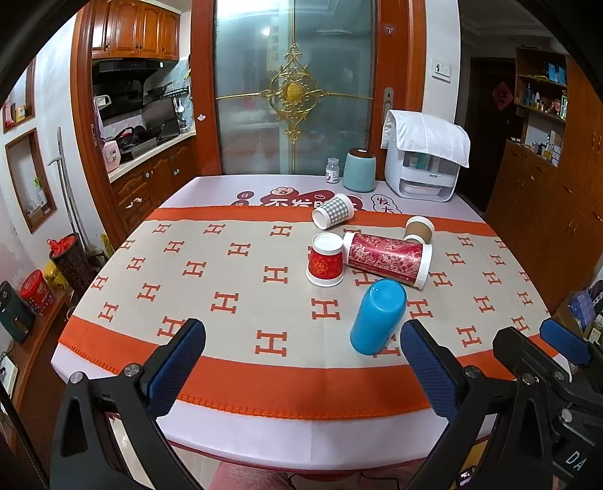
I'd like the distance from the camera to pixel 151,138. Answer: 62.2in.
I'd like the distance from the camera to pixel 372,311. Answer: 10.6in.
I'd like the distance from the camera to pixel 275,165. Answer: 35.7in.
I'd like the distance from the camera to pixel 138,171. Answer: 51.7in.
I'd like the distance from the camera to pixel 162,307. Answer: 14.5in.
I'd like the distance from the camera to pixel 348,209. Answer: 21.8in.
